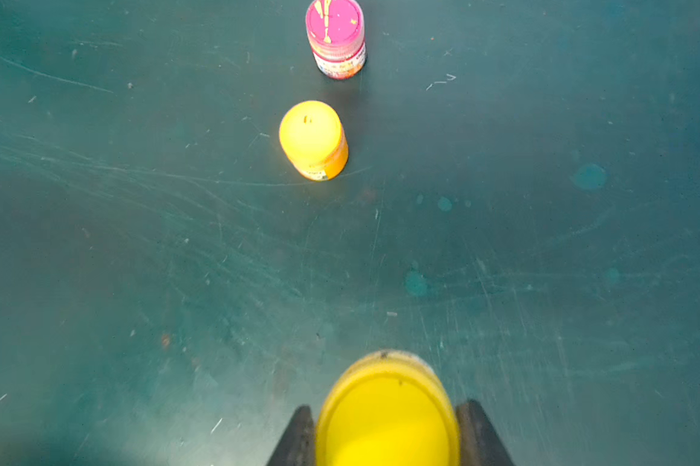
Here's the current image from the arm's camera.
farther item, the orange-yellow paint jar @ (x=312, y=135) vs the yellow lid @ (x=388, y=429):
The orange-yellow paint jar.
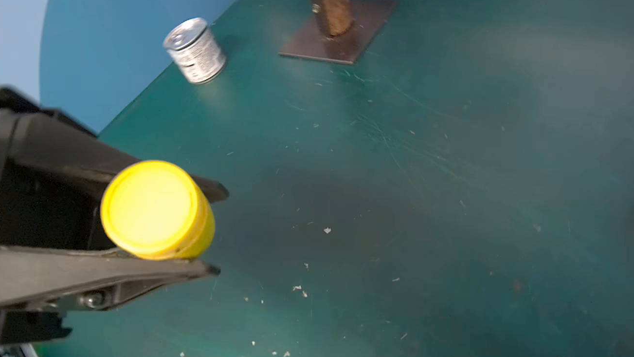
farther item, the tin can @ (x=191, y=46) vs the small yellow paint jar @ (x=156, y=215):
The tin can.
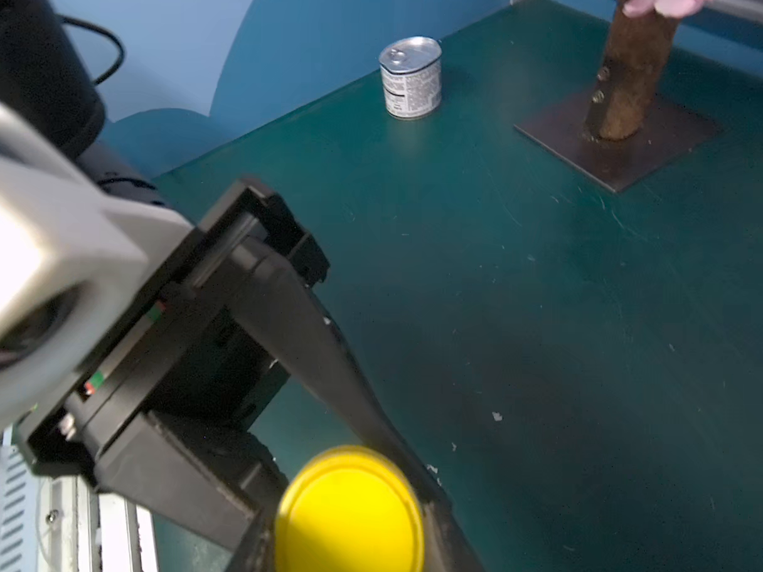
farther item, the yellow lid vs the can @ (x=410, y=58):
The can.
